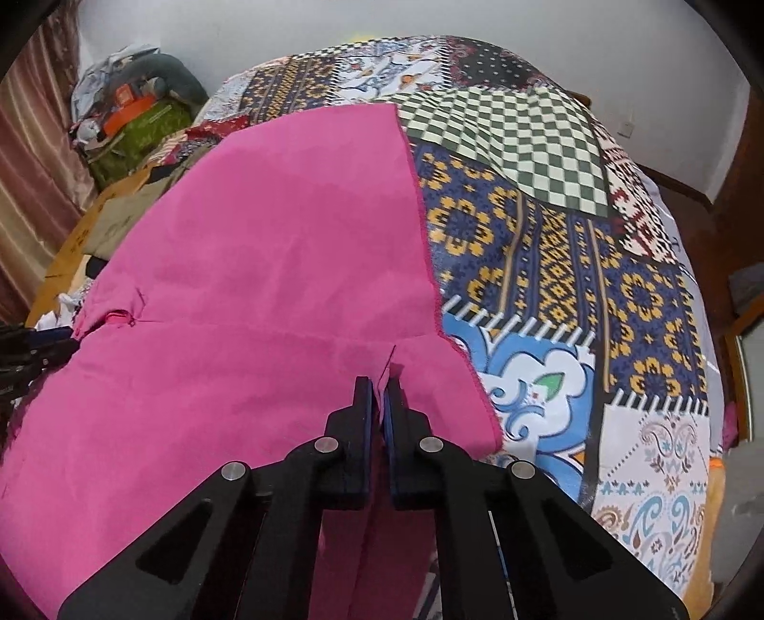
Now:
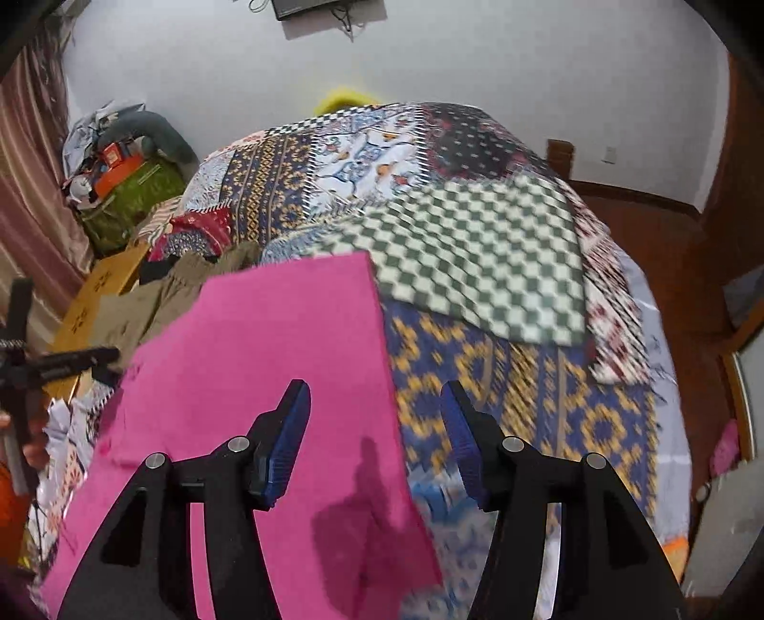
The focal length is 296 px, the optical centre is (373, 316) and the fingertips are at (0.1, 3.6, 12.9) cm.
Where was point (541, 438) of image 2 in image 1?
[583, 288]
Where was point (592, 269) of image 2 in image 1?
[612, 162]
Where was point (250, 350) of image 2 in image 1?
[270, 173]
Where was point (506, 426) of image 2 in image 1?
[545, 269]
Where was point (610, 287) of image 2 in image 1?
[630, 181]
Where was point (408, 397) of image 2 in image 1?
[440, 212]
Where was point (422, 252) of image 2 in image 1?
[449, 119]
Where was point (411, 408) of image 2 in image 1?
[443, 225]
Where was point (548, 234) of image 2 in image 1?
[568, 127]
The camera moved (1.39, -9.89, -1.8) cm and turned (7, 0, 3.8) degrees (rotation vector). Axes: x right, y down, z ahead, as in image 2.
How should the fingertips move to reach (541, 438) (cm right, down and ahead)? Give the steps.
Match in image 1: (583, 288)
Lens distortion: too large to triangulate
Depth ~ 17.9 cm
Right of the camera ~ 12.4 cm
Down from the camera ~ 9.0 cm
Offset = (right, down, depth) - fingertips = (12.4, 9.0, 17.9) - (0.1, 3.6, 12.9) = (12.3, 5.4, 5.0) cm
Between the fingers? no
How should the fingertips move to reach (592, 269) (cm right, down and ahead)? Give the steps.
Match in image 1: (612, 162)
Lens distortion: too large to triangulate
Depth ~ 22.7 cm
Right of the camera ~ 21.4 cm
Down from the camera ~ -4.6 cm
Offset = (right, down, depth) - fingertips = (21.4, -4.6, 22.7) - (0.1, 3.6, 12.9) = (21.3, -8.2, 9.8) cm
Between the fingers? no
